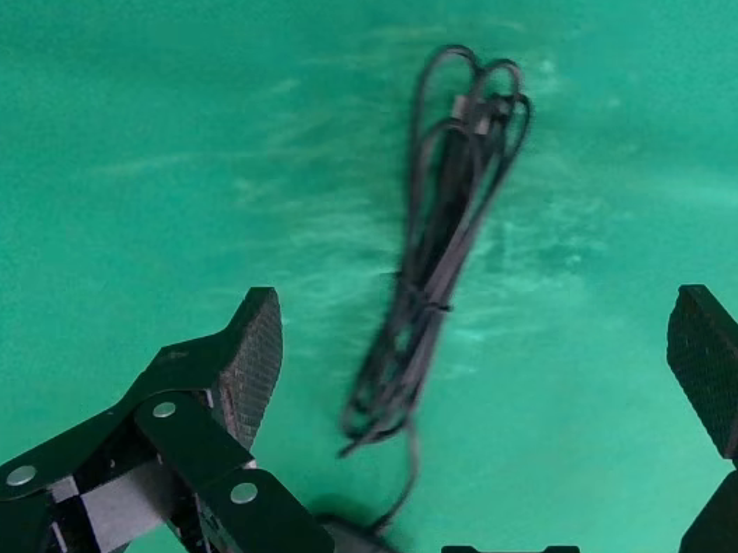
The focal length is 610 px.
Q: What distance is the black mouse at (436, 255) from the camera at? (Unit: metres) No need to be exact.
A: about 0.22 m
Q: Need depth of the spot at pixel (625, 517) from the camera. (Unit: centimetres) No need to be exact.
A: about 26 cm
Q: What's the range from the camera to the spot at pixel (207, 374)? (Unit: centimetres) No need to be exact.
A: about 11 cm
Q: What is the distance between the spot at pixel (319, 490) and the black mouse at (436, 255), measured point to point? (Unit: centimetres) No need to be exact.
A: about 10 cm
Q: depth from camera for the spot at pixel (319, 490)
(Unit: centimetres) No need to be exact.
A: about 25 cm
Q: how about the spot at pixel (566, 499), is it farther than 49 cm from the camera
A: no
